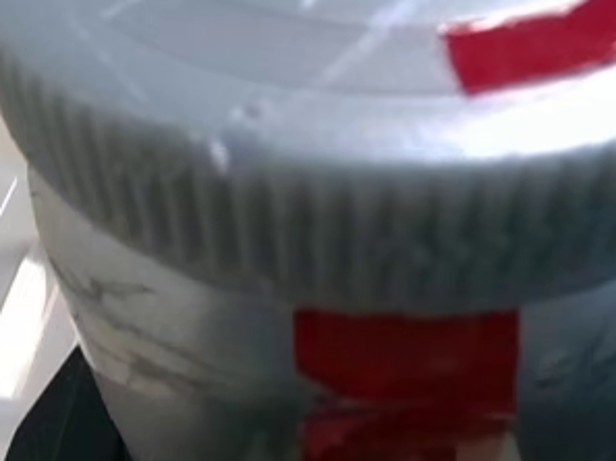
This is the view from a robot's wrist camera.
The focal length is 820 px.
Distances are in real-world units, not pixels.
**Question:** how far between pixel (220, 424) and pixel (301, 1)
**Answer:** 33 millimetres

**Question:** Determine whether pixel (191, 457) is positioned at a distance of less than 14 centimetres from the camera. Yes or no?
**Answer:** yes

